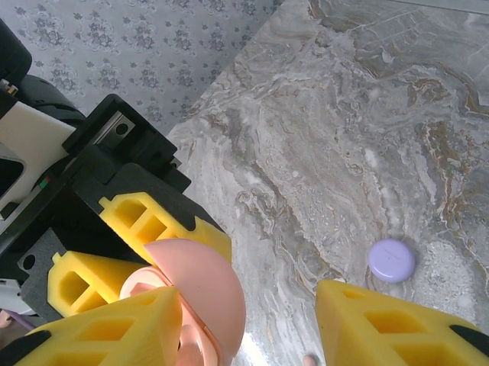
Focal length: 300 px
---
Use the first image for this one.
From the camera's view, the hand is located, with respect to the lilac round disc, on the left.
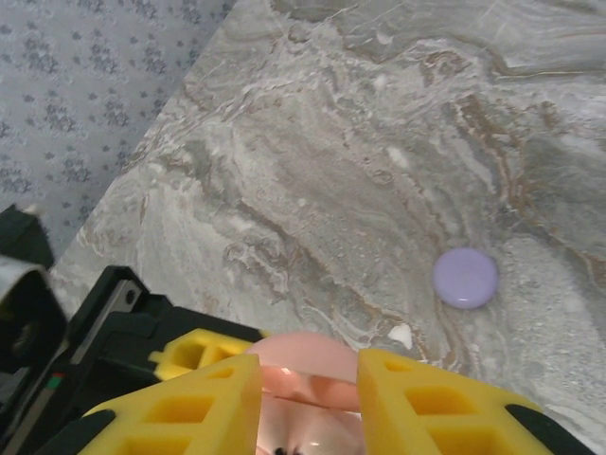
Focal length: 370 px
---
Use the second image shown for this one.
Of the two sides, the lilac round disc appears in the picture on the right.
